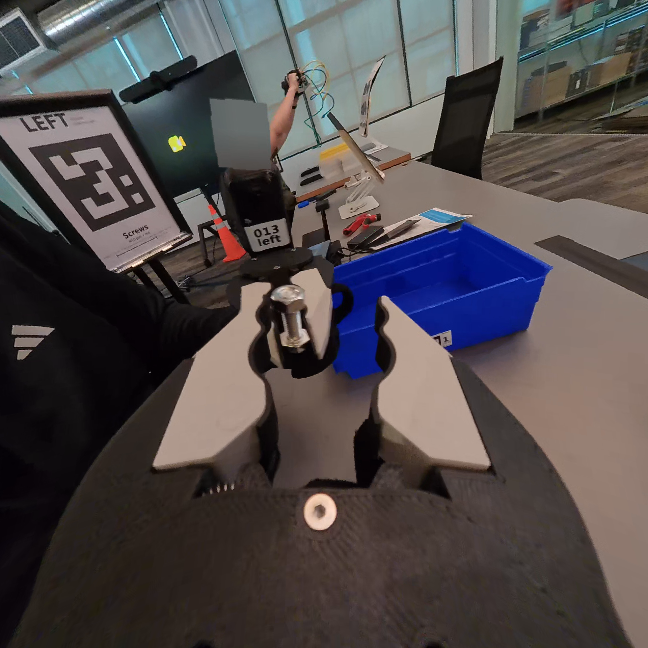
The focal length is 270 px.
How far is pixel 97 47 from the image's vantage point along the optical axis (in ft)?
11.981

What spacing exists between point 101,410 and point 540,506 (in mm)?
335

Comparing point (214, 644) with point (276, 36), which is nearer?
point (214, 644)

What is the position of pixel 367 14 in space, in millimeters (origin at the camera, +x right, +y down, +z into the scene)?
(591, -4186, 3679)

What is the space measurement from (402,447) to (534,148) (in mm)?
4409

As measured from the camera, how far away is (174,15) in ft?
11.105

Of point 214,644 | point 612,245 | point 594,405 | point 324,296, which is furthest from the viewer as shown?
point 612,245

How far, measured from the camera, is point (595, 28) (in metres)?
3.403

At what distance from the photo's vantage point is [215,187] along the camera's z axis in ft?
11.303

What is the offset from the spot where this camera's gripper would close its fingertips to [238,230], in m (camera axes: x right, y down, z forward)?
(-0.082, -0.074, 0.106)

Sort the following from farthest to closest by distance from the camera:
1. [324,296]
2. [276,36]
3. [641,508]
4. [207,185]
1. [276,36]
2. [207,185]
3. [641,508]
4. [324,296]

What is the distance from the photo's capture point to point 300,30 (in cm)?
372.6

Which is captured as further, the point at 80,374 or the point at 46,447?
the point at 80,374

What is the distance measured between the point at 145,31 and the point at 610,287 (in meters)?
5.717

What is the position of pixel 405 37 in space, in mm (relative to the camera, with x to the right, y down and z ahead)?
(1143, -4033, 3829)

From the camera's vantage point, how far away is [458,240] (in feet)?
1.668

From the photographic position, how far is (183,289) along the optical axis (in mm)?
3323

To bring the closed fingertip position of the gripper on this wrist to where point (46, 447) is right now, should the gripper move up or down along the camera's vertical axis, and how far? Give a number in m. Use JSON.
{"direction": "down", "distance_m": 0.113}

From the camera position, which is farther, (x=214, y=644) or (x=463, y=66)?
(x=463, y=66)

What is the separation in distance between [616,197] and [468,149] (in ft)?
4.429

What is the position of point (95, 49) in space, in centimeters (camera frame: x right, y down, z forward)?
(-308.6, -370.0, 366.3)

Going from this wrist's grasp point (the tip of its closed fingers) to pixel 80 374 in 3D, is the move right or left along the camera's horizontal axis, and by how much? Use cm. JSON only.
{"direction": "left", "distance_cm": 23.2}

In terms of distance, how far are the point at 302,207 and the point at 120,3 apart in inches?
150.05

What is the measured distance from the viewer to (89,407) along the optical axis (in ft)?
0.832

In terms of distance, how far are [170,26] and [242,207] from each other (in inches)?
212.72

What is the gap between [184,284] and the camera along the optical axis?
343.8 centimetres

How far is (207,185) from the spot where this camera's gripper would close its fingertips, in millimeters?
3980
